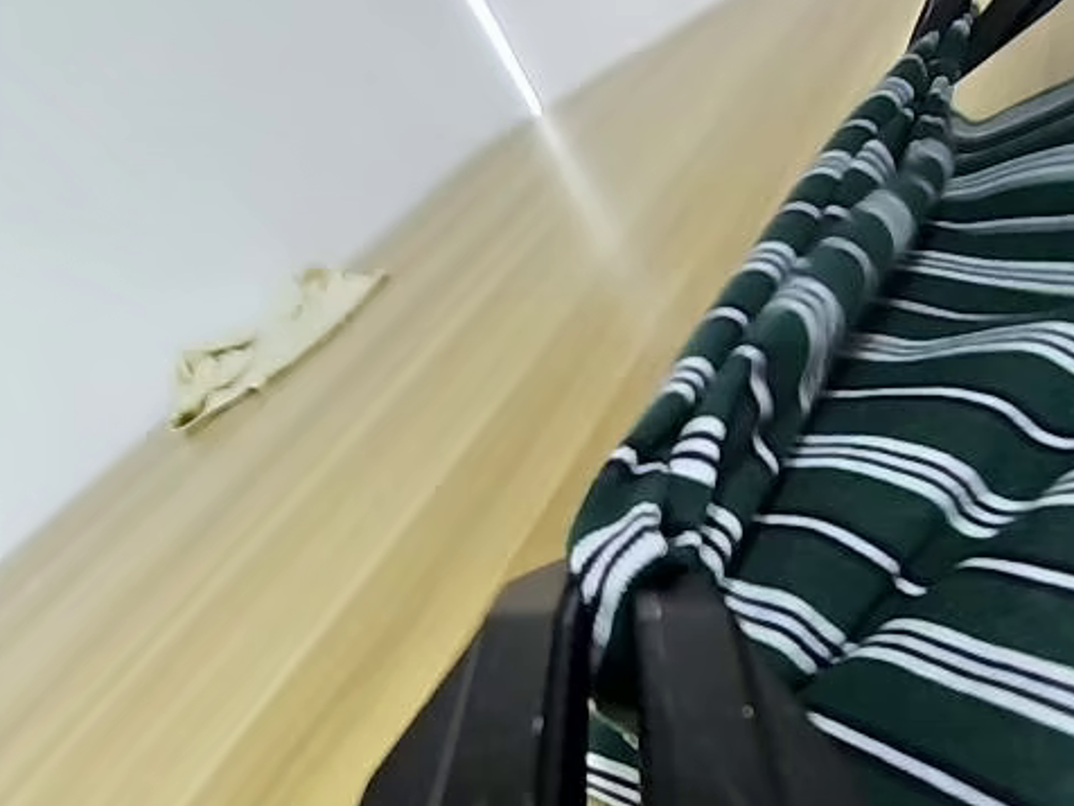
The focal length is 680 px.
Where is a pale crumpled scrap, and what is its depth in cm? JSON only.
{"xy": [276, 337], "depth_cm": 63.9}
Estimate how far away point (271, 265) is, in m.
0.711
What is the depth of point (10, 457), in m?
0.563
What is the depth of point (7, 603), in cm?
47.6
